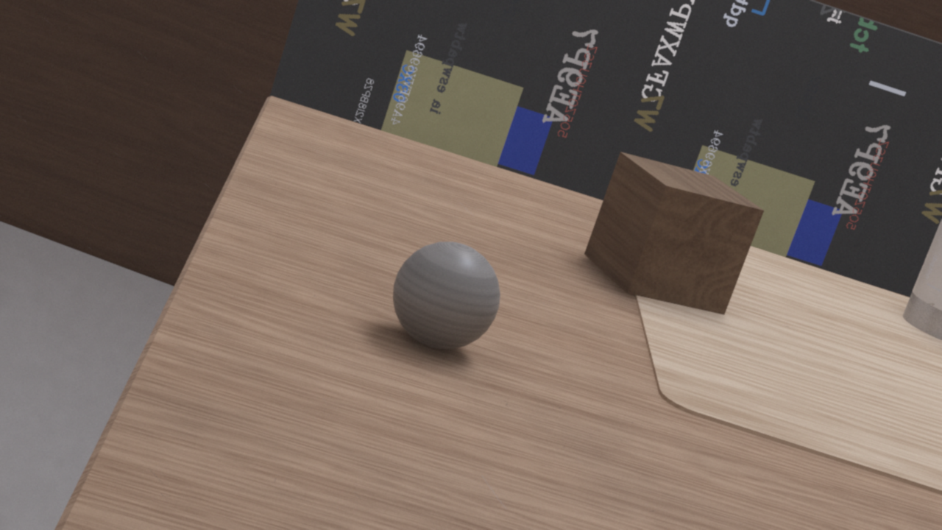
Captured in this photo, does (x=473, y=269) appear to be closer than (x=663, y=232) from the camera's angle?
Yes

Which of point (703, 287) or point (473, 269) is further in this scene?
point (703, 287)

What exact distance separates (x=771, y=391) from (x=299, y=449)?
284 millimetres

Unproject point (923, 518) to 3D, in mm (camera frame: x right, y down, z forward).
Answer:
(167, 94, 651)

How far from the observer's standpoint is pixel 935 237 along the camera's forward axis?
962mm

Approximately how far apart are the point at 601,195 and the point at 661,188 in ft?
1.899

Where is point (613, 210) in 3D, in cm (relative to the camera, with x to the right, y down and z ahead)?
(6.9, -2.7, 85.3)

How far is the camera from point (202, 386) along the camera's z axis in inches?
21.42

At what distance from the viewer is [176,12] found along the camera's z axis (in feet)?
11.262

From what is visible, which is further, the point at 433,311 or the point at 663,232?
the point at 663,232

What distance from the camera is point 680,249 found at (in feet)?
2.705

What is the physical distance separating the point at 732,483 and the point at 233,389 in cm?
18.3

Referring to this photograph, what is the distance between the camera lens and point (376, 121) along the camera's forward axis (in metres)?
1.372

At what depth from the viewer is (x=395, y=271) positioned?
737 mm

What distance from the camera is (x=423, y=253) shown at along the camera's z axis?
64.4 cm

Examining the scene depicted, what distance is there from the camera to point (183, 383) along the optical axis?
0.541 m

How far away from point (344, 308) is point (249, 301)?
4.4cm

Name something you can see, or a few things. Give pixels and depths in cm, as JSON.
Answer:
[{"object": "block", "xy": [673, 234], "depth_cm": 82.0}]
